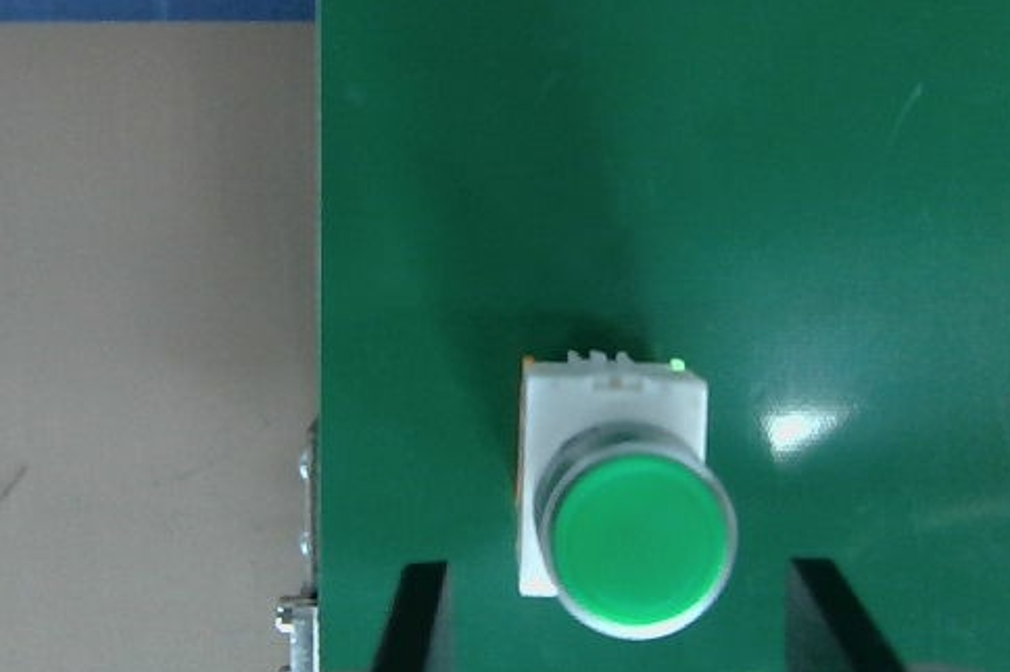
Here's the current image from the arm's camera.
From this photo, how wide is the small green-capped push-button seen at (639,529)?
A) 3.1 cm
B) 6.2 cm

A

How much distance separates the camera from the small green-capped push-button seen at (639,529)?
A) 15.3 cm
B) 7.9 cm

A

